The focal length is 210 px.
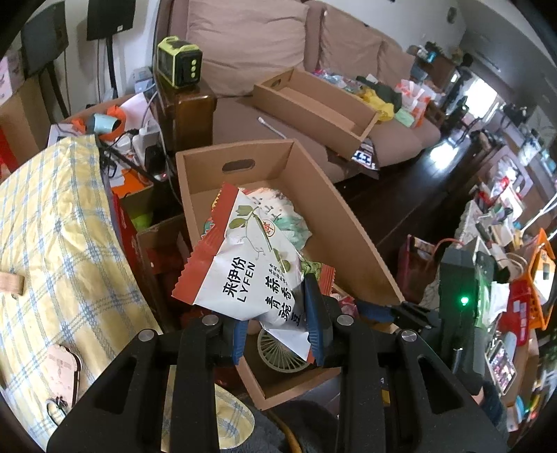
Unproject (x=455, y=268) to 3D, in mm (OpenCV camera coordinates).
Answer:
(116, 29, 102)

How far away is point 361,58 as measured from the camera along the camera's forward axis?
0.902m

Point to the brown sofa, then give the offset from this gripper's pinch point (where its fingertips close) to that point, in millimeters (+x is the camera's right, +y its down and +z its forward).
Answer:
(251,45), offset (-91, -667, 434)

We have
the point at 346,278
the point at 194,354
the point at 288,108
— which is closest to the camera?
the point at 194,354

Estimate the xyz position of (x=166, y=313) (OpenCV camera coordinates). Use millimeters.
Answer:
(-197, 159, 323)

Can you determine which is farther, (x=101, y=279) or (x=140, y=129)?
(x=140, y=129)

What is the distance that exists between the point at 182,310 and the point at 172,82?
45.0 cm

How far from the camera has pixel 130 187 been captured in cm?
41.0

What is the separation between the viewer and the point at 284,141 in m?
0.410

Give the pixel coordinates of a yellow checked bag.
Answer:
(52, 251)

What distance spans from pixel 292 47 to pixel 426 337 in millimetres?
985

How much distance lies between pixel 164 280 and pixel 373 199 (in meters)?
1.174

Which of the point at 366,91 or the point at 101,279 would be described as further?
the point at 366,91

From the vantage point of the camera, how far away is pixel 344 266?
0.364 meters

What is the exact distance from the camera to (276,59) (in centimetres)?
64.9

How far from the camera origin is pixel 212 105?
0.331m

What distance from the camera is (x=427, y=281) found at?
74.7 centimetres

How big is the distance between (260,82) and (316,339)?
0.693 m

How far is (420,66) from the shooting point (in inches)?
60.18

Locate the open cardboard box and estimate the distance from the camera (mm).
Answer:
[352, 227], 330 mm
